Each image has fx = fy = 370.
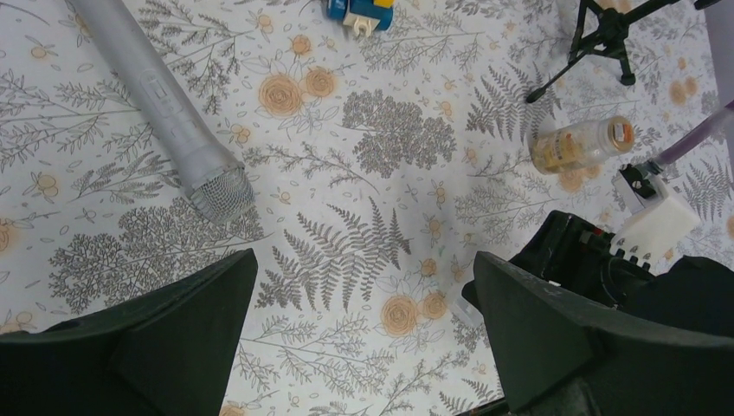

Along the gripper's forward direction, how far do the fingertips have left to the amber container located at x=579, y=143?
Close to 0.225 metres.

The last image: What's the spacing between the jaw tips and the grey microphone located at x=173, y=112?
Around 0.210 metres to the grey microphone located at x=173, y=112.

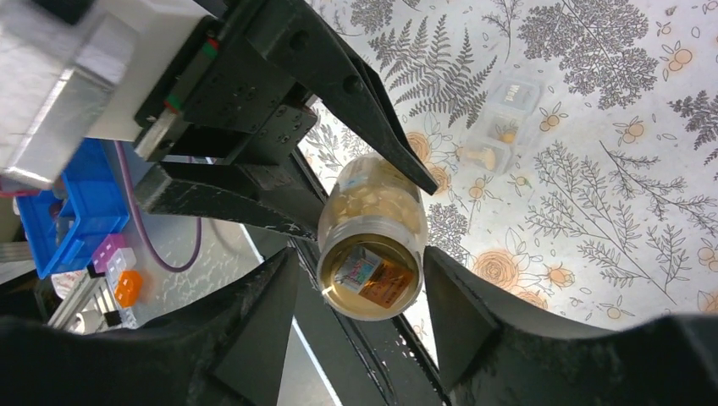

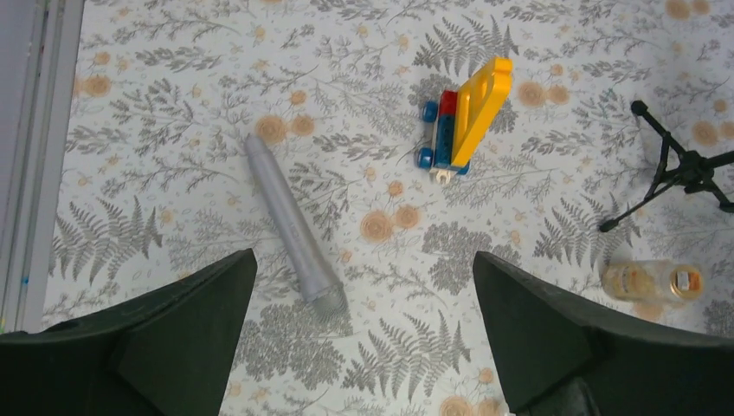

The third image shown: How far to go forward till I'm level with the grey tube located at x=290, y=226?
Approx. 0.175 metres.

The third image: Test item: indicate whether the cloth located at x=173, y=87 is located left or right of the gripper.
Hmm, left.

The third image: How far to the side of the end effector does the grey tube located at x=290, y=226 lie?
Around 0.086 metres left.

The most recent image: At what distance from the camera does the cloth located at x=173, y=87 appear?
It's 0.471 metres away.

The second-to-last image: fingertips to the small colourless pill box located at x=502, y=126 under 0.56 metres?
Yes

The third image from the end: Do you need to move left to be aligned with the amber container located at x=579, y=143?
No

